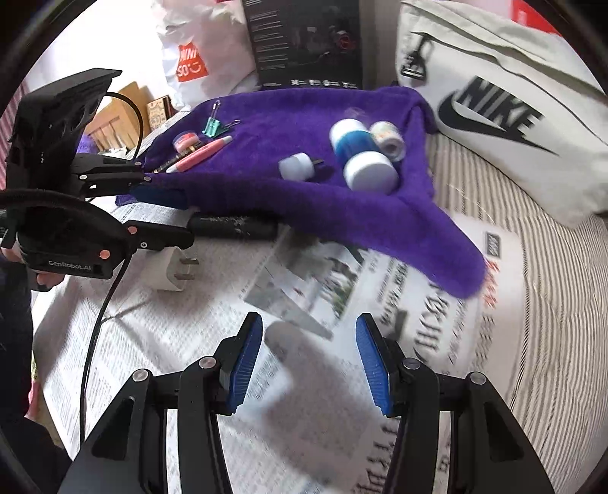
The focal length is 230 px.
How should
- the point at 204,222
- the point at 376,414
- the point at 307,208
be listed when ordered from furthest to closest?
the point at 204,222
the point at 307,208
the point at 376,414

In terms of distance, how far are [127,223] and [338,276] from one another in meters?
0.146

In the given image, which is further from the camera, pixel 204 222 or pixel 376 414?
pixel 204 222

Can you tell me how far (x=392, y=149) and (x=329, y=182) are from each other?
0.065 meters

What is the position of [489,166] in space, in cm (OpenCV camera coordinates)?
(20.4, -10.4, 19.1)

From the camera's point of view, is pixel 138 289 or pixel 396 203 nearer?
pixel 396 203

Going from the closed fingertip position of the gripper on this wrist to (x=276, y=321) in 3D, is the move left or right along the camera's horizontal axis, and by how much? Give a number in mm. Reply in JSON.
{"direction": "left", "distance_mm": 20}

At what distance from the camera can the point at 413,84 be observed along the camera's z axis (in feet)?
0.671

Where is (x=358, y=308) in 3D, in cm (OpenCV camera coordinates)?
(2.8, 2.9, 13.1)

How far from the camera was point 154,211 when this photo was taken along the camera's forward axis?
0.696 feet

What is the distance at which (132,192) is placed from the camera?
148mm

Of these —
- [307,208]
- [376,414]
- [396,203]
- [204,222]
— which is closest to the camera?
[376,414]

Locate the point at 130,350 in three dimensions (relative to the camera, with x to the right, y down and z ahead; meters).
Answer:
(-0.127, 0.066, 0.121)

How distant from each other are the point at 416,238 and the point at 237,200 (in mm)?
124

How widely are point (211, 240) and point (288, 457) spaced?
159 millimetres

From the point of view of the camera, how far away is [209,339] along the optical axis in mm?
129

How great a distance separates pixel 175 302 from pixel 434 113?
32.0 centimetres

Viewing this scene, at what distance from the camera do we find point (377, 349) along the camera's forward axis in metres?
0.085

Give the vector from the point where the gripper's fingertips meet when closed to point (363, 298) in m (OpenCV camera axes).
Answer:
(0.031, -0.013, 0.005)

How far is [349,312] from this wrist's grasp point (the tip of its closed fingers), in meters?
0.022

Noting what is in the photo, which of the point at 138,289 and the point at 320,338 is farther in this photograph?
the point at 138,289

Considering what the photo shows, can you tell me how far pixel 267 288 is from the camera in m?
0.146

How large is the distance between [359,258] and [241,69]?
0.444 meters

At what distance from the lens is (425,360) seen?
0.107 metres

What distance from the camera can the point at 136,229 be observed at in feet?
0.410

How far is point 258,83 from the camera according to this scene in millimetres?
373

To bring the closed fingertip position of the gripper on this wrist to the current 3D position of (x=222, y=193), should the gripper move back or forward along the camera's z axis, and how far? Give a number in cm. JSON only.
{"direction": "forward", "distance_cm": 3.3}
